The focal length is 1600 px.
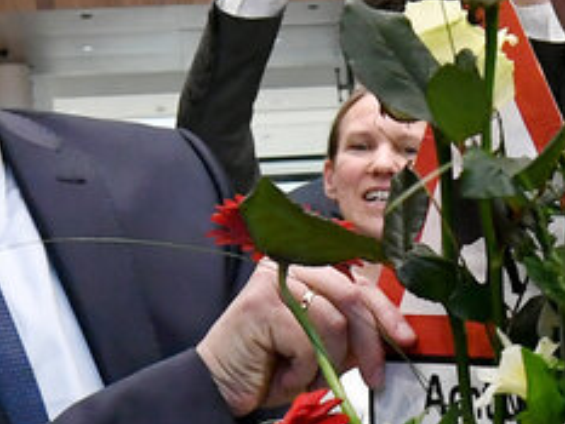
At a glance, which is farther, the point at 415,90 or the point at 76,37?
the point at 76,37

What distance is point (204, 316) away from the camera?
151 cm

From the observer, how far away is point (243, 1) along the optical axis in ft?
6.18

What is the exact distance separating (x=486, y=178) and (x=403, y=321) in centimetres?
24

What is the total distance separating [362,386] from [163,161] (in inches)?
15.5

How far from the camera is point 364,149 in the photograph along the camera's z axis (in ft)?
8.37

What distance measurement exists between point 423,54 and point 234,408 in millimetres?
410

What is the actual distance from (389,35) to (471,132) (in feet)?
0.25

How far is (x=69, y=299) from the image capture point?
1422 millimetres

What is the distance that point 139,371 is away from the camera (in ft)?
4.25

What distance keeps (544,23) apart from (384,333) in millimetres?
785

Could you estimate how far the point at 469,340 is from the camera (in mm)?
1063

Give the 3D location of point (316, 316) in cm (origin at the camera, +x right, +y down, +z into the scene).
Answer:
(2, 7, 116)

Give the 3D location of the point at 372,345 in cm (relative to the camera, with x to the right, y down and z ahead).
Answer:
(6, 9, 114)

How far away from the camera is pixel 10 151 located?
4.97ft

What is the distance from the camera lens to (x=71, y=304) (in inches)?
56.0

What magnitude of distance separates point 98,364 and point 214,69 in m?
0.61

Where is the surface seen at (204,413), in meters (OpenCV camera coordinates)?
(-0.06, 0.16, 1.25)

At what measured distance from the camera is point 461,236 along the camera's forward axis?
3.21ft
